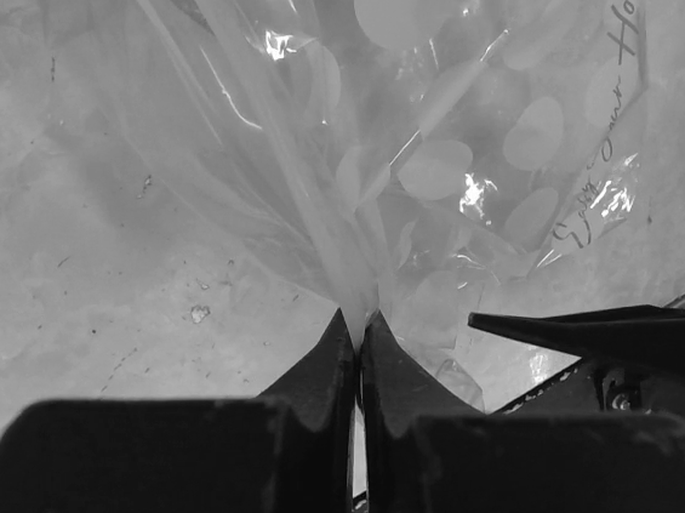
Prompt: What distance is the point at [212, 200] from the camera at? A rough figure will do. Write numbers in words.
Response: twenty-two centimetres

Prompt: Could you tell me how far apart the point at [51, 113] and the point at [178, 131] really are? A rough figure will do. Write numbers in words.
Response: five centimetres

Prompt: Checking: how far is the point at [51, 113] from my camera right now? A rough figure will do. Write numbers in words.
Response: eighteen centimetres

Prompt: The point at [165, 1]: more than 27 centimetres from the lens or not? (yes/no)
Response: no

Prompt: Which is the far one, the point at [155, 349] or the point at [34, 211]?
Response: the point at [155, 349]

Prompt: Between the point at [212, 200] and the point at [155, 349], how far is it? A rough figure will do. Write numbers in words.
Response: eight centimetres

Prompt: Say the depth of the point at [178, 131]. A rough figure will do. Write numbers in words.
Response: twenty centimetres

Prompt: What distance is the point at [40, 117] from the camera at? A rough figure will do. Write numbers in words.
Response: eighteen centimetres

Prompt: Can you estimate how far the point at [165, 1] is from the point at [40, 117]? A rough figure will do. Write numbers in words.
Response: seven centimetres

